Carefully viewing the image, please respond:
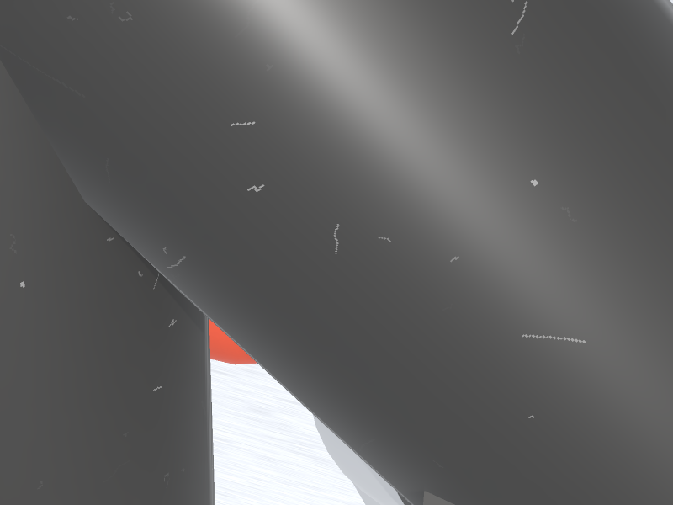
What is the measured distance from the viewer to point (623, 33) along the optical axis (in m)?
0.23

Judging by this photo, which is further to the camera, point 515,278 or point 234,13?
point 515,278

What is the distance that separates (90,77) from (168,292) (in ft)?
0.17

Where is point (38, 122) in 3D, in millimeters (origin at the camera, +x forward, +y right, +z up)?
(220, -34, 15)

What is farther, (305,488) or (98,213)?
(305,488)

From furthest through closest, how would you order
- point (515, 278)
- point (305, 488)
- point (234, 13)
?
point (305, 488), point (515, 278), point (234, 13)

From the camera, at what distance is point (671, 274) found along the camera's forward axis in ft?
0.78

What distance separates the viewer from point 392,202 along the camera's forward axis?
21.9 centimetres

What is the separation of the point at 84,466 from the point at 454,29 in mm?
84

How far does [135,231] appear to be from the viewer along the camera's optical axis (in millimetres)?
232

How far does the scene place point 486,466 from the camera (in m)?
0.25

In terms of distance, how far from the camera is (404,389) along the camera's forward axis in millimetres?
238

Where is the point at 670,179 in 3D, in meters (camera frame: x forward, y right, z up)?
(0.235, 0.041, 0.009)

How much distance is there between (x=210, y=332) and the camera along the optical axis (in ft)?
1.93

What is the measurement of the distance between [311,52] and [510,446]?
0.209 ft

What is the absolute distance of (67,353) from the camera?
24.4 cm

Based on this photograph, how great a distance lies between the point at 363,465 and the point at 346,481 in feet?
1.56

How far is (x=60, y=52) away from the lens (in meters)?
0.21

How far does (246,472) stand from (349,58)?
0.67 metres

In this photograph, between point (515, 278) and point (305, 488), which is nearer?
point (515, 278)

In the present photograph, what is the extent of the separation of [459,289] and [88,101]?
0.163ft

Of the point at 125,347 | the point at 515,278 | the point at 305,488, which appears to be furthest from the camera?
the point at 305,488

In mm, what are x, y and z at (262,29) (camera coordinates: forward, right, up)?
(206, -8, 24)
